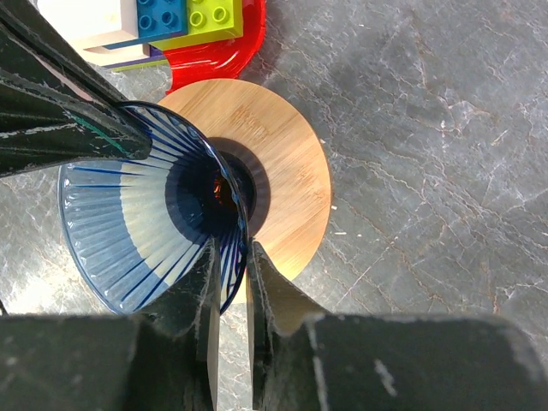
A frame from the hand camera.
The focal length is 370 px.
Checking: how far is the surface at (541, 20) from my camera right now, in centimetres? 23.6 cm
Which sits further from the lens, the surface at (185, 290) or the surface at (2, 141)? The surface at (2, 141)
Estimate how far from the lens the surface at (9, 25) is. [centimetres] 9.9 cm
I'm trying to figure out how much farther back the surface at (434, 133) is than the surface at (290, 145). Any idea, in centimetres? 7.2 cm
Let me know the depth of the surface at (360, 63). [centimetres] 26.2 cm
